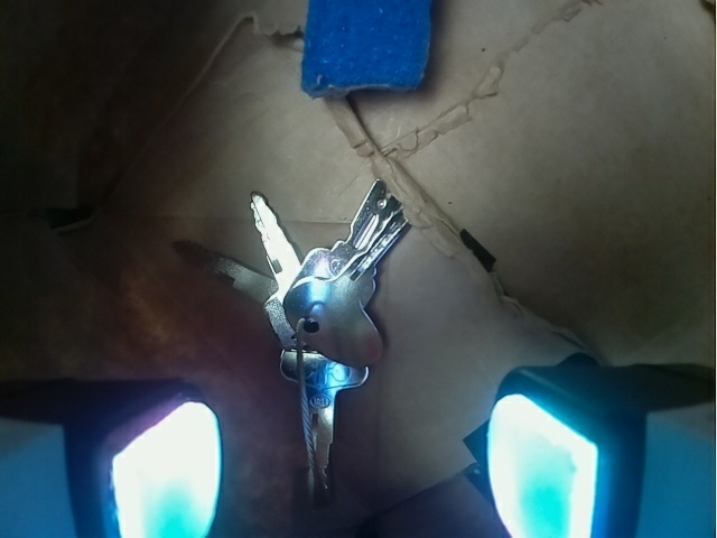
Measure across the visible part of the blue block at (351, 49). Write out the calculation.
True size ≈ 3.0 cm
Edges: (304, 49), (429, 49)
Size in pixels = 429 - 304 = 125 px
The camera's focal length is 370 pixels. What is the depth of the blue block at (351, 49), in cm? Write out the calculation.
Distance = focal length · true size / size in pixels = 370 · 3.0 / 125 = 8.9 cm
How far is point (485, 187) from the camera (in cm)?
10.6
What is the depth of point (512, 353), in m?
0.110
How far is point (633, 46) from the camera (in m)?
0.090
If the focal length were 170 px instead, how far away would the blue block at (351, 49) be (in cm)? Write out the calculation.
Distance = focal length · true size / size in pixels = 170 · 3.0 / 125 = 4.1 cm
